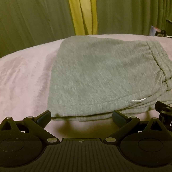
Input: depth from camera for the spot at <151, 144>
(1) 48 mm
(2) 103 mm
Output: 1
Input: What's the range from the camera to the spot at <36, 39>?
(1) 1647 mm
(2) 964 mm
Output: 2
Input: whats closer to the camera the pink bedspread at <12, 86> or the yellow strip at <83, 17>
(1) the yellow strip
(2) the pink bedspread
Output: 2
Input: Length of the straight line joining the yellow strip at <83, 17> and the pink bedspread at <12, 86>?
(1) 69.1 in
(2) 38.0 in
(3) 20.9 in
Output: 2
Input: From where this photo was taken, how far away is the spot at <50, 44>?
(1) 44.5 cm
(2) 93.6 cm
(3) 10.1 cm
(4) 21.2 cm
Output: 1
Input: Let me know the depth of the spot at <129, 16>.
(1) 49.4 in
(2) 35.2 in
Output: 2
